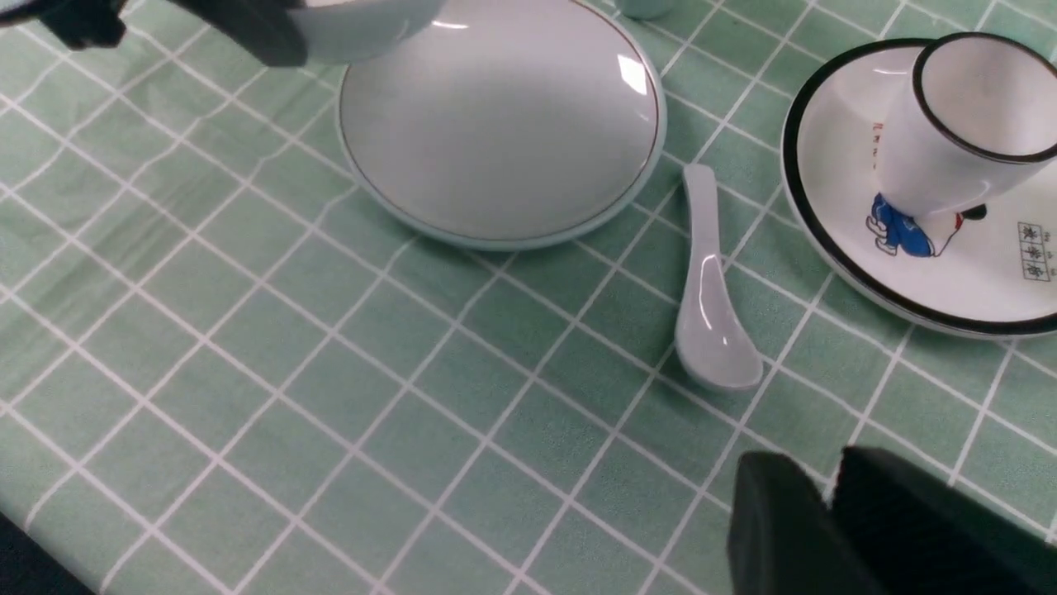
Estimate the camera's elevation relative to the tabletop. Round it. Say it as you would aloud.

Thirty-five centimetres.

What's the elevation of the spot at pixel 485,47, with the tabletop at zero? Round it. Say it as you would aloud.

Two centimetres.

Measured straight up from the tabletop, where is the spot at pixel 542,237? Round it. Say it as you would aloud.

Two centimetres.

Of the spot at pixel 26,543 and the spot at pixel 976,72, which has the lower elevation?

The spot at pixel 26,543.

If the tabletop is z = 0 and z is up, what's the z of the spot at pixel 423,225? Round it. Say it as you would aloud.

Two centimetres.

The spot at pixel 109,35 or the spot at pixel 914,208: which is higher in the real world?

The spot at pixel 109,35.

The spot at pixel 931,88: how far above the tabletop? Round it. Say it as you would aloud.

Eight centimetres.

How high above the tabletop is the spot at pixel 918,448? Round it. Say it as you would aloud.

Zero centimetres.

